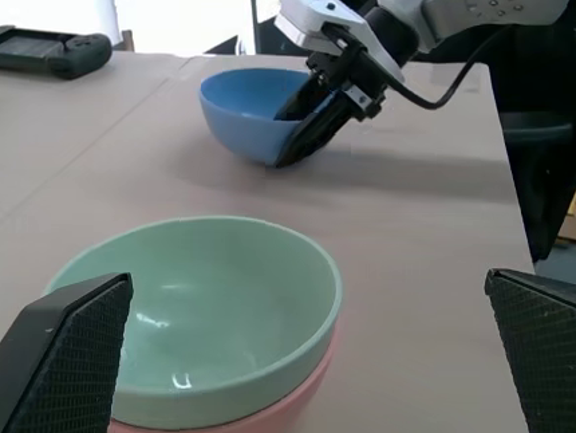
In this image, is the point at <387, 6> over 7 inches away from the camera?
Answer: Yes.
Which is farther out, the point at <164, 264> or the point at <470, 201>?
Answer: point at <470, 201>
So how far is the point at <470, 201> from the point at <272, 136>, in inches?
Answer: 6.3
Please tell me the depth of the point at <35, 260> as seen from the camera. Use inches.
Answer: 14.1
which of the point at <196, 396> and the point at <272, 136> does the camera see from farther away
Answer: point at <272, 136>
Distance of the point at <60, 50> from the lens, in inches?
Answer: 28.1
